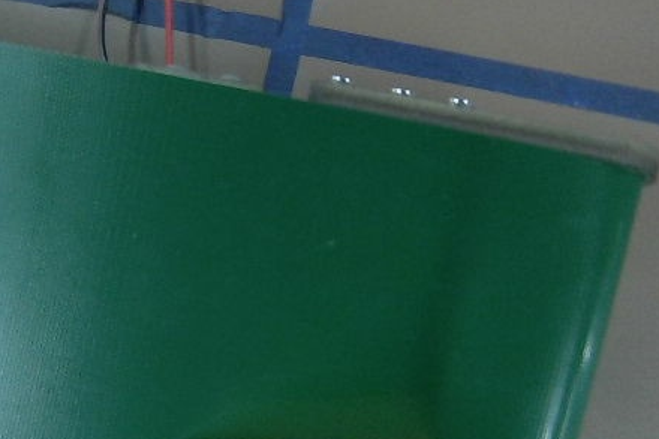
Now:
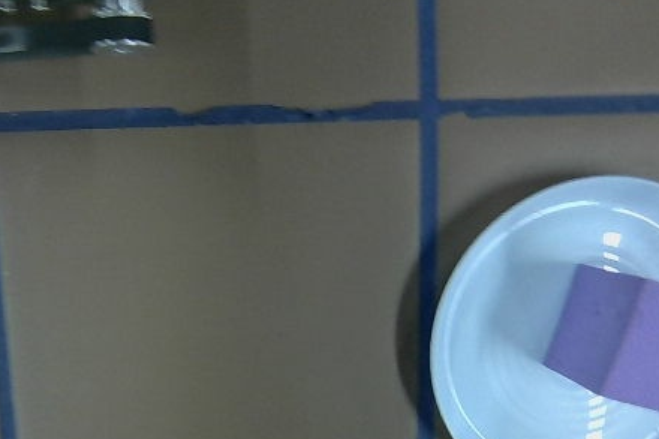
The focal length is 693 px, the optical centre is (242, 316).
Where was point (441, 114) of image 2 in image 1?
out of view
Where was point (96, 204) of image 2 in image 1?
out of view
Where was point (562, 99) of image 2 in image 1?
out of view
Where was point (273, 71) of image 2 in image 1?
out of view
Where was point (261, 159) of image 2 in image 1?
out of view
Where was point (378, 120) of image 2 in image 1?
out of view
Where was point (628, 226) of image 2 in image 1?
out of view
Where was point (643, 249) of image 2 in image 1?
out of view
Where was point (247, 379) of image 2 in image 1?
out of view
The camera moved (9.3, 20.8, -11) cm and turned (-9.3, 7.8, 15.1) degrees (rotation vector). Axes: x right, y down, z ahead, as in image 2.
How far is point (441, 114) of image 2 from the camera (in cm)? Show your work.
Match in image 1: out of view, so can't triangulate
Depth: about 37.6 cm
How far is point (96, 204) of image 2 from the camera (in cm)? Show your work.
Match in image 1: out of view, so can't triangulate
Depth: about 37.7 cm
